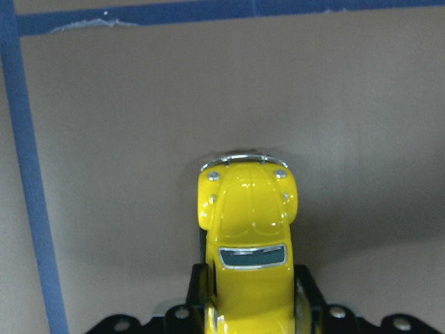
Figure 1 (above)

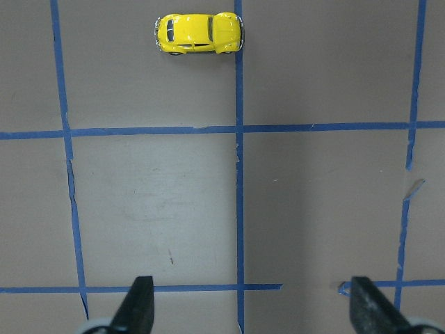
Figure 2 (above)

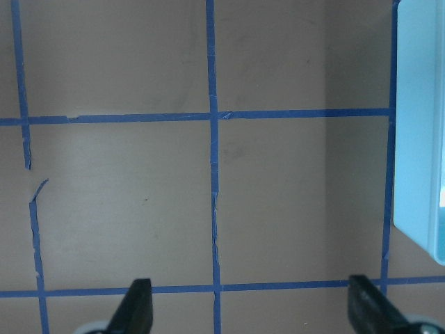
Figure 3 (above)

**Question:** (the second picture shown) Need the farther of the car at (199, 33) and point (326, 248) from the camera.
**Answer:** Point (326, 248) lies farther out.

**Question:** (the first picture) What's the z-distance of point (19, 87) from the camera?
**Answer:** About 16 cm from the camera.

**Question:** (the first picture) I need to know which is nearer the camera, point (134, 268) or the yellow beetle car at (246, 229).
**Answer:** The yellow beetle car at (246, 229) is in front.

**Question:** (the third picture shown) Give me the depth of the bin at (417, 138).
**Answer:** Estimated at 38 cm.

